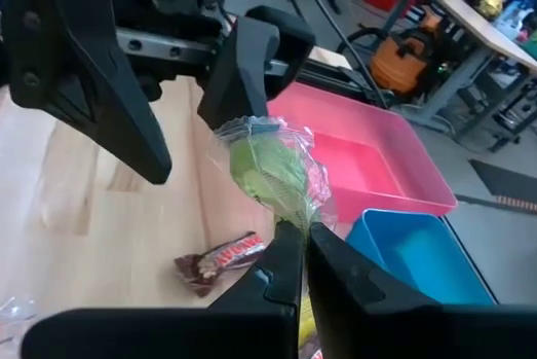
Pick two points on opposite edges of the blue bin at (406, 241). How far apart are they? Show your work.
Real span ≈ 15.2 cm
Edges: (363, 212), (490, 297)
Apparent span = sqrt((490 - 363)^2 + (297 - 212)^2) = 153 px
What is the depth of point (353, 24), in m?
3.689
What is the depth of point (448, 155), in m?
2.755
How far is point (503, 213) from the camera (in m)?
2.486
